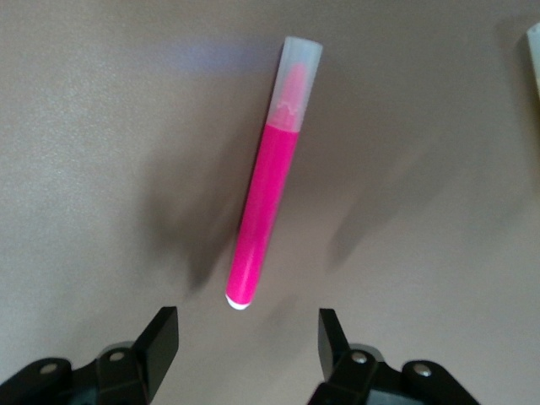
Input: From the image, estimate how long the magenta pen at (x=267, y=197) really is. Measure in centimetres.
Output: 13.5
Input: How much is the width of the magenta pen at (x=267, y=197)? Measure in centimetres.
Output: 1.6
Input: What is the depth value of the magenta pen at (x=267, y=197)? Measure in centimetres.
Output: 15.2
